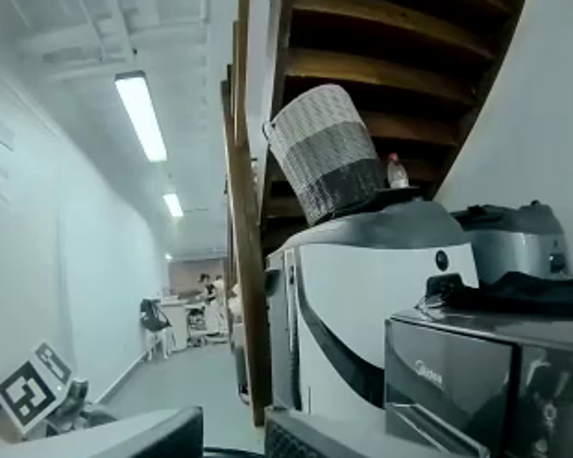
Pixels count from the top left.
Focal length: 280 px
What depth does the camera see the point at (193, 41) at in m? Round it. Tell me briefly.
Somewhere near 1.7 m.

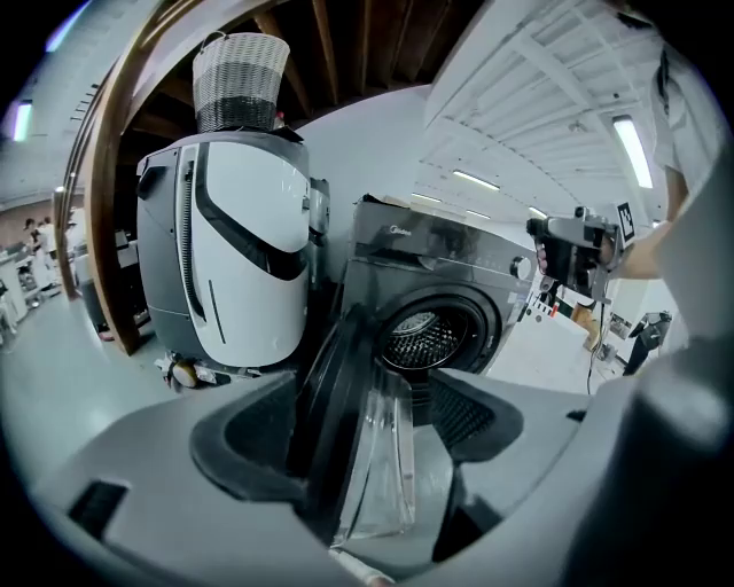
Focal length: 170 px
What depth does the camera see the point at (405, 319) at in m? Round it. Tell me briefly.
Somewhere near 0.5 m.

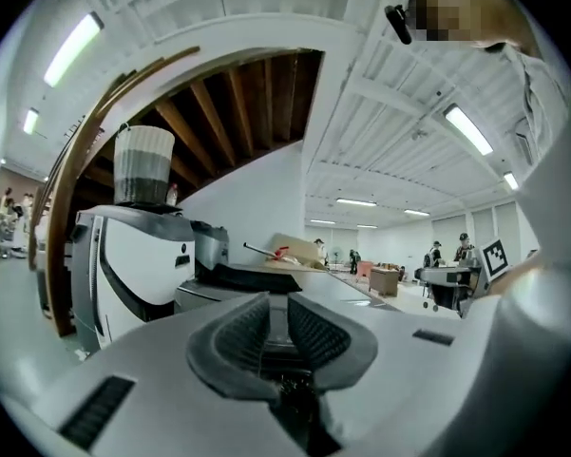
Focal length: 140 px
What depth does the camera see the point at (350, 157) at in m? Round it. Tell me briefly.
Somewhere near 2.4 m.

